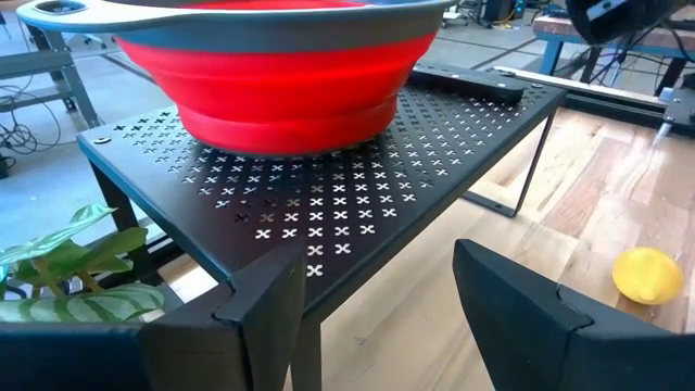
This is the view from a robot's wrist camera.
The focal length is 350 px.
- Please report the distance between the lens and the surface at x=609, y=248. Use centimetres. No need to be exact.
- 35 centimetres.
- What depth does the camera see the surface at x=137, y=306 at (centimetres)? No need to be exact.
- 14 centimetres.
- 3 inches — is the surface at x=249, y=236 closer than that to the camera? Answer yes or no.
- No.
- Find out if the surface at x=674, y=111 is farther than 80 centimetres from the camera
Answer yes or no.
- No.
